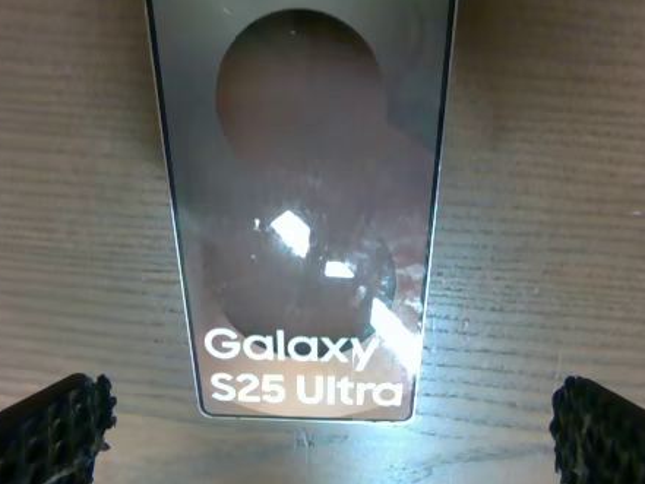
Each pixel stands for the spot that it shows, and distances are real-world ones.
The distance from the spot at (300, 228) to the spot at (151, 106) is 5.5 centimeters.
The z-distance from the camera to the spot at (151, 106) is 13.5 centimeters.
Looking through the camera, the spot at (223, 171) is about 13.3 centimeters away.
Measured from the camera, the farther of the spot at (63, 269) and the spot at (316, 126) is the spot at (63, 269).
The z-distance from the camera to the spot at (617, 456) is 7.9 centimeters.
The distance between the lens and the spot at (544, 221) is 14.8 centimeters.
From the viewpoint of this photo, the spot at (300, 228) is 13.9 centimeters away.
